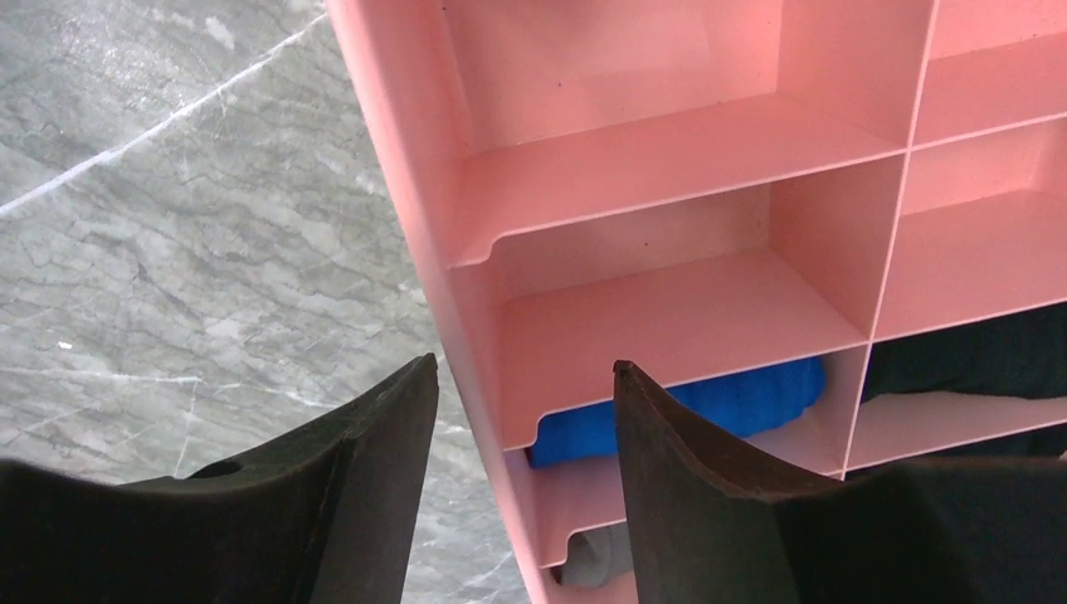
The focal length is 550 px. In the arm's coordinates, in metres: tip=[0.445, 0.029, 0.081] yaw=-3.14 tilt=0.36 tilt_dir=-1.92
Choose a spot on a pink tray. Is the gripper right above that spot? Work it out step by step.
Pink tray: at (720, 188)
Where the gripper would land: (506, 258)
Gap right in the image ≈ 0.049 m
Gap up in the image ≈ 0.048 m
Image right, in the arm's axes = (cos(yaw), sin(yaw)) = (cos(-3.14), sin(-3.14)) = (-1.000, -0.002)
Image up, in the arm's axes = (-sin(yaw), cos(yaw)) = (0.002, -1.000)
Move = gap right · image right + gap up · image up = 0.049 · (-1.000, -0.002) + 0.048 · (0.002, -1.000) = (-0.049, -0.048) m
Target = tip + move = (0.445, 0.029) + (-0.049, -0.048) = (0.396, -0.019) m
Distance to move = √((-0.049)² + (-0.048)²) = 0.069 m
Lined up (within 0.02 m)? 0.069 ≥ 0.02, so no
